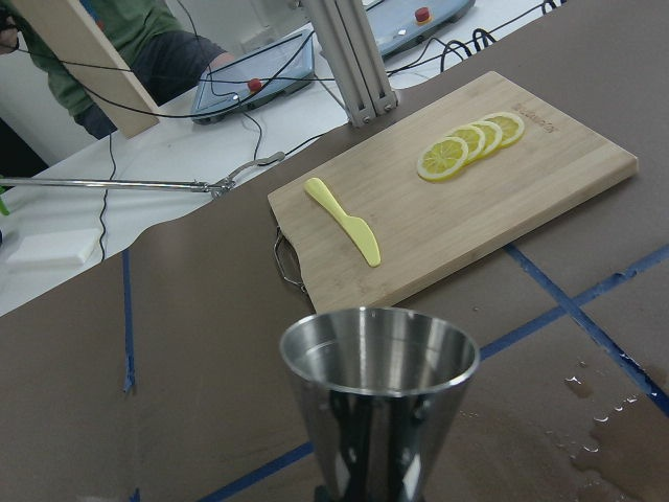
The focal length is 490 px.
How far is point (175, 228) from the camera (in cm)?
66.9
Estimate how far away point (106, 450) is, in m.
0.47
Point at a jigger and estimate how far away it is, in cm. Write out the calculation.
Location: (363, 433)
Endpoints: (298, 404), (459, 404)
Span in pixels = 459 - 298 = 161 px
Actual span: about 6.2 cm
Depth = focal length * actual span / span in pixels = 490 * 6.2 / 161 = 18.9 cm
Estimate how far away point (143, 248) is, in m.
0.66
